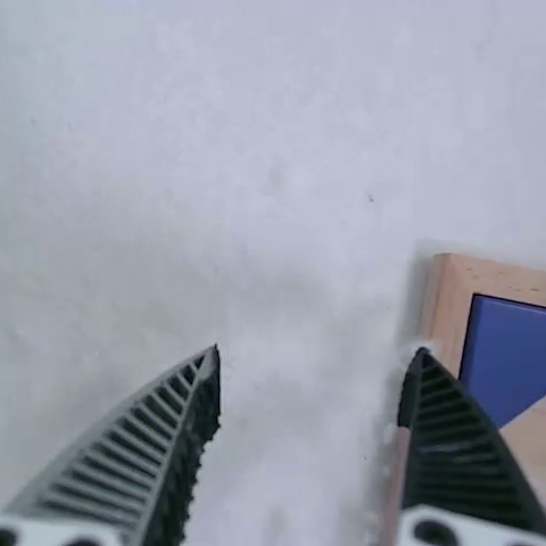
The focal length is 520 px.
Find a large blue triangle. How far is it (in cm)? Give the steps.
Position in the image: (524, 349)
Edge pixels: (524, 410), (545, 309)
Size in the image = √((545 - 524)² + (410 - 309)²) = 103 px
Real size ≈ 2.8 cm
Distance from the camera = focal length × real size / size in the image = 520 × 2.8 / 103 = 14.1 cm
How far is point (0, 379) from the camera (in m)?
0.139
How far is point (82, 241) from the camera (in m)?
0.139
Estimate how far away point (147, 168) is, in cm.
14.0
